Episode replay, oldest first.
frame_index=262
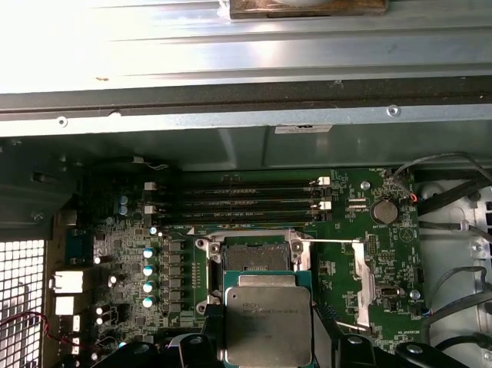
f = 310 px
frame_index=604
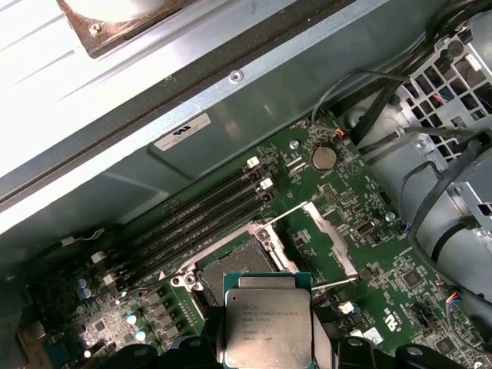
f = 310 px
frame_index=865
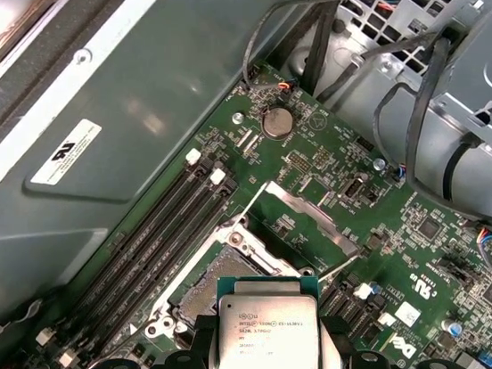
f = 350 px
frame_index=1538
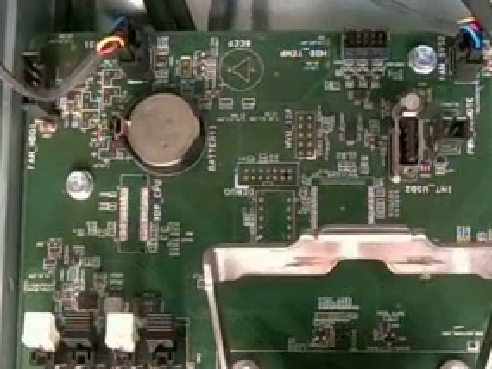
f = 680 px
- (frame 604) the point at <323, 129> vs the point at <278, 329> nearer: point at <278, 329>
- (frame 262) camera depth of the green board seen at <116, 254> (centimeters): 26.9
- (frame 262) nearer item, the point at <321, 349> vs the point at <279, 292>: point at <321, 349>
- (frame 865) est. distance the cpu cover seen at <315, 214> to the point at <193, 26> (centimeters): 14.3
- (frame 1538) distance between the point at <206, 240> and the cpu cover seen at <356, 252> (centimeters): 6.9
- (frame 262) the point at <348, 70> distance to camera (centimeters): 29.5
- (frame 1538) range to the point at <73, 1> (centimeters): 22.3
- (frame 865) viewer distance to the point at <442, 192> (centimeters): 24.8
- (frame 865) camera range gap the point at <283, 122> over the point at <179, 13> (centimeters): 10.9
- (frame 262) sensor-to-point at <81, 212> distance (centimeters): 26.2
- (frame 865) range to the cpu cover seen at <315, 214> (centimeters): 23.6
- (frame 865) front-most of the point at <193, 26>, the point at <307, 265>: point at <193, 26>
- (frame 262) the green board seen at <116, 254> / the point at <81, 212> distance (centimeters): 4.7
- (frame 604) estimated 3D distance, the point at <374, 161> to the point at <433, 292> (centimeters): 12.0
